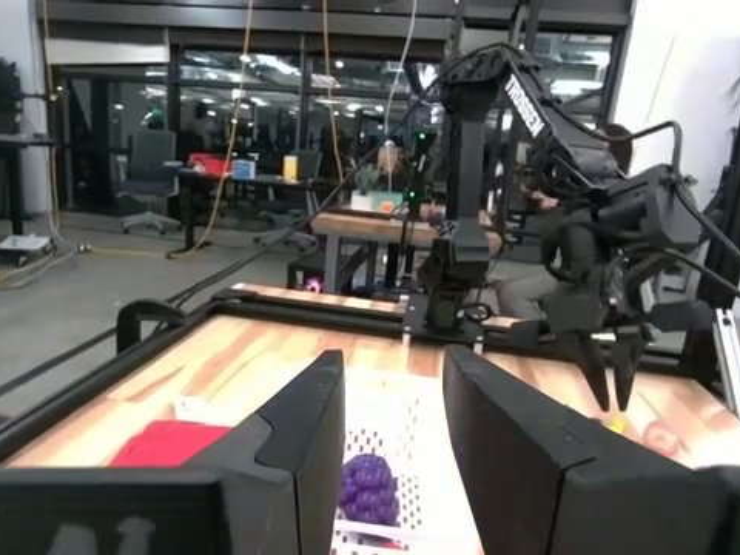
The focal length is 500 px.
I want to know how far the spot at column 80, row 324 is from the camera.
It's about 2.902 metres away.
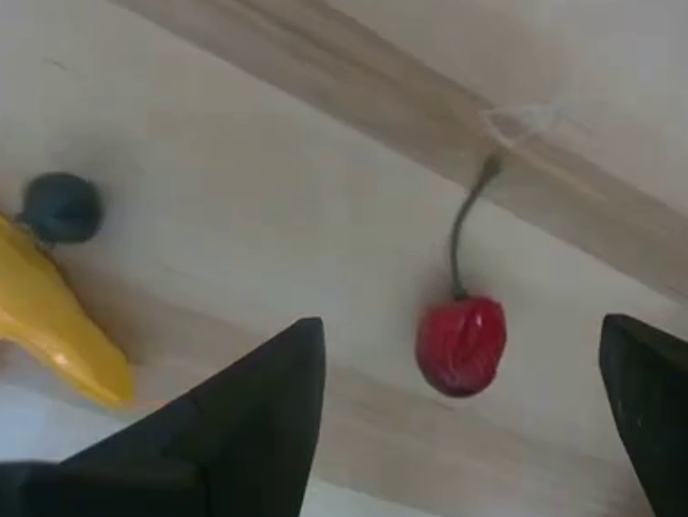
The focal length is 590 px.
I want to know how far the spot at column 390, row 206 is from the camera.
It's about 0.134 metres away.
